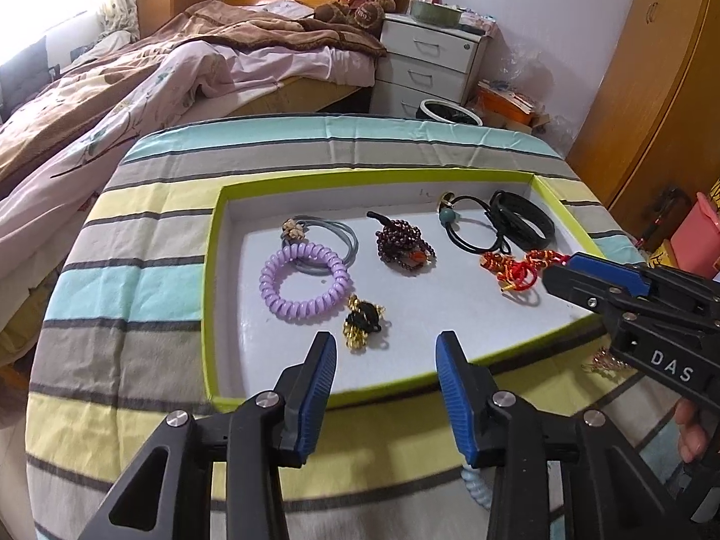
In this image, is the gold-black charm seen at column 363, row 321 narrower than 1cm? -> no
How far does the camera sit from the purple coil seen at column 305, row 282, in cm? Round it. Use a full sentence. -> The purple coil seen at column 305, row 282 has a depth from the camera of 19cm.
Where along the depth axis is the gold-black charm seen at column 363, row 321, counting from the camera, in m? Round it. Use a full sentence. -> In this image, the depth of the gold-black charm seen at column 363, row 321 is roughly 0.16m.
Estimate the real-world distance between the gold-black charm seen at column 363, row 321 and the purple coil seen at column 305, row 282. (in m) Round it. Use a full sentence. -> The real-world distance between the gold-black charm seen at column 363, row 321 and the purple coil seen at column 305, row 282 is approximately 0.05m.
